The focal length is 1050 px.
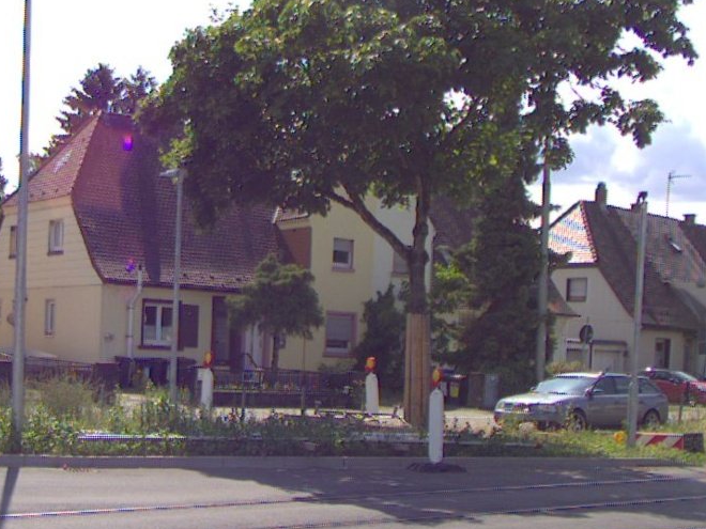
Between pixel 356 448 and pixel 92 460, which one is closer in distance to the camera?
pixel 92 460

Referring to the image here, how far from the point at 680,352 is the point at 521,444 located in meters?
39.5

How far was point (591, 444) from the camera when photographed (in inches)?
753

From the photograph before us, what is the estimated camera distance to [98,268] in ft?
104

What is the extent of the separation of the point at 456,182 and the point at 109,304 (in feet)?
41.2

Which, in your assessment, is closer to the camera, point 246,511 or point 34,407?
point 246,511

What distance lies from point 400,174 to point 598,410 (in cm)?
745

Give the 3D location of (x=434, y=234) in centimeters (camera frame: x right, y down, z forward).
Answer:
(315, -112, 4522)

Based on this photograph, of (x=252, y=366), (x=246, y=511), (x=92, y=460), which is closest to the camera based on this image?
(x=246, y=511)

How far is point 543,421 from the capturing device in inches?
896

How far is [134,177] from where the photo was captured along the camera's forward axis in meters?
36.0

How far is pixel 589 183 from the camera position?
58.1 meters

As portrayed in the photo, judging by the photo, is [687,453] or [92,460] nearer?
[92,460]

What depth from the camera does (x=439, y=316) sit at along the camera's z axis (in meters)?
38.2

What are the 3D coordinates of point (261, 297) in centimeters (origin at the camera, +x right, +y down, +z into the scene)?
(-281, 97, 3240)

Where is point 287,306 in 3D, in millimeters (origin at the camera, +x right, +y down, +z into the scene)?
(-2054, 1203, 32668)

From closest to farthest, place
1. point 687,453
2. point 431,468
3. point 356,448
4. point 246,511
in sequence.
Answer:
point 246,511
point 431,468
point 356,448
point 687,453

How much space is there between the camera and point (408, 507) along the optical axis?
11.5m

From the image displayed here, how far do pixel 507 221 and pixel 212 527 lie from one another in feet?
92.3

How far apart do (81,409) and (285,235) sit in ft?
73.6

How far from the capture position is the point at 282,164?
20.6 m

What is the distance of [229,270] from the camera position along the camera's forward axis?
35.4 m

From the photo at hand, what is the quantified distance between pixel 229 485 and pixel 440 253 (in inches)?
1051
